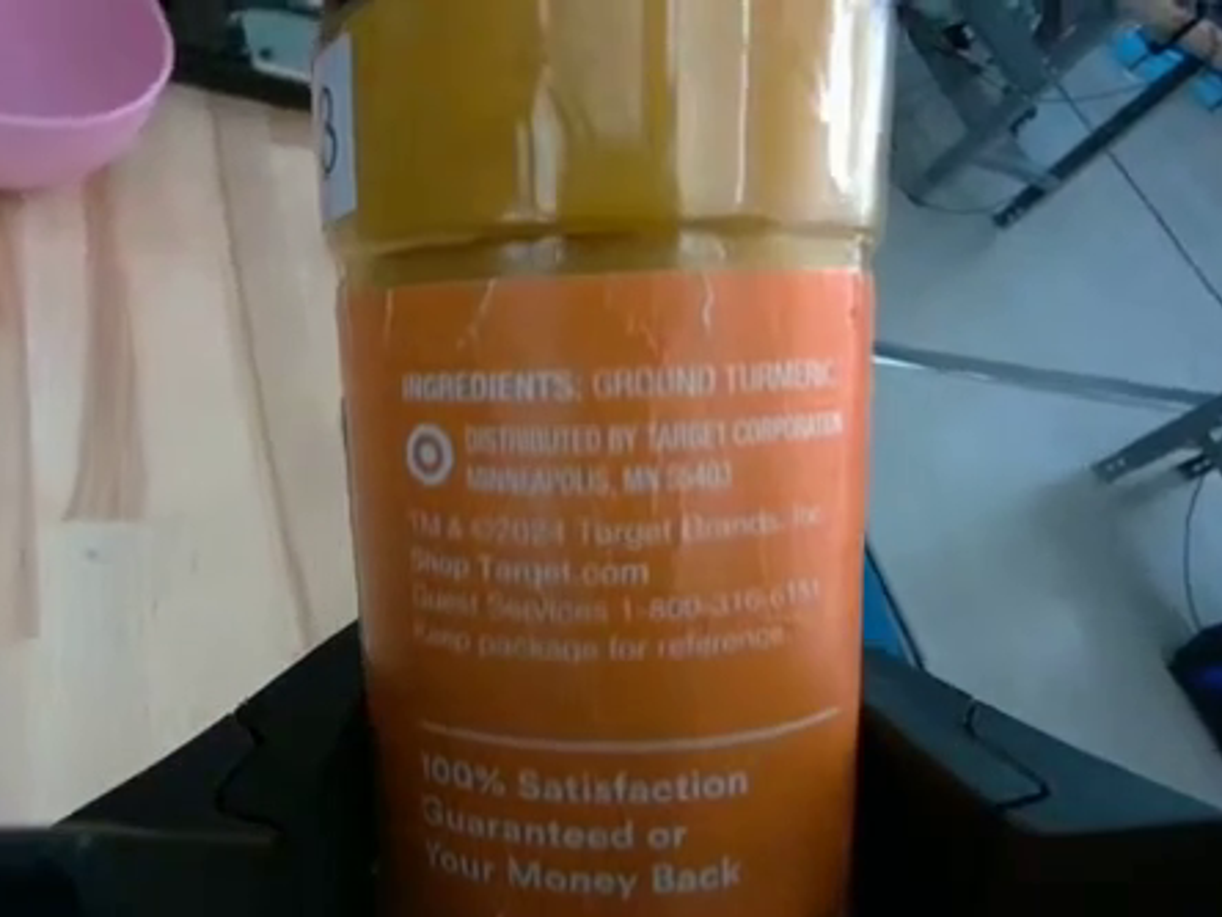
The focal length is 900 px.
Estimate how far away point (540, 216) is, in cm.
6.2
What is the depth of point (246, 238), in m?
0.477
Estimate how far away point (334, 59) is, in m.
0.070
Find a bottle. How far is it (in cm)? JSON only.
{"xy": [601, 155], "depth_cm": 6.1}
